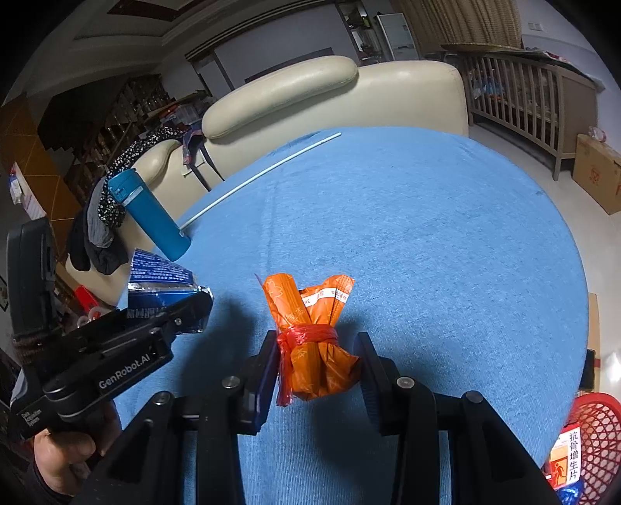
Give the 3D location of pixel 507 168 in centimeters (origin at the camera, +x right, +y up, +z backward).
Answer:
(32.3, 17.6, -27.2)

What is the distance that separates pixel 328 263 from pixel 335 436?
7.25 inches

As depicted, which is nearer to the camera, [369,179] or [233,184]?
[369,179]

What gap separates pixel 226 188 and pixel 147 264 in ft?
1.683

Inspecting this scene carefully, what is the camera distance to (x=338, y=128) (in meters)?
0.629

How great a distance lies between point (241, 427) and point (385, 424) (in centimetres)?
4.6

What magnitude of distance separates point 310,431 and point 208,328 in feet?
0.606

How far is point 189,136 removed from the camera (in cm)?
64.0

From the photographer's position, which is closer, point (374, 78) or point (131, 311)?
point (131, 311)

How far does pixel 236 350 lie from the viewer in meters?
0.239

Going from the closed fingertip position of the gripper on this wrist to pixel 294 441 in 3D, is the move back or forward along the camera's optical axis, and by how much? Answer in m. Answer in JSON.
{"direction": "forward", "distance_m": 0.029}

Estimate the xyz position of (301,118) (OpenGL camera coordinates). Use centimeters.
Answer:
(-3.9, 47.0, -61.7)

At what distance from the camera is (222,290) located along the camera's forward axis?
31.7 cm

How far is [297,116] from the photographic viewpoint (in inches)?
24.11

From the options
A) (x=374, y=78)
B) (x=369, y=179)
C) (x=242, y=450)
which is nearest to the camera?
(x=242, y=450)

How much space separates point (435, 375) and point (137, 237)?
49.50 inches

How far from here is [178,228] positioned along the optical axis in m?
0.439

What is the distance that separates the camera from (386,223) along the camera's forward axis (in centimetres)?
28.4

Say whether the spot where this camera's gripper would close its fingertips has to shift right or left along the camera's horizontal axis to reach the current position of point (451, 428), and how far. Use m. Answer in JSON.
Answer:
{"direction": "right", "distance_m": 0.046}

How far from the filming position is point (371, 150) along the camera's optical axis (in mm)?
452

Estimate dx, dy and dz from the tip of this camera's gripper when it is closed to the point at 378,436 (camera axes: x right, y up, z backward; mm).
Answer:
(46, -83, -11)

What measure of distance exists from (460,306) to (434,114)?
0.706 meters

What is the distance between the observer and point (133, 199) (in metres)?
0.337

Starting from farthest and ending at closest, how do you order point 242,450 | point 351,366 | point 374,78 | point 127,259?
point 127,259 > point 374,78 > point 242,450 > point 351,366

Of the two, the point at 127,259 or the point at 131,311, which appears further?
the point at 127,259

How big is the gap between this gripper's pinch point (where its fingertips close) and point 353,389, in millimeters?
77

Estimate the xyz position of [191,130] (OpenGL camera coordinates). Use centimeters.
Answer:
(-43.4, 50.4, -65.0)
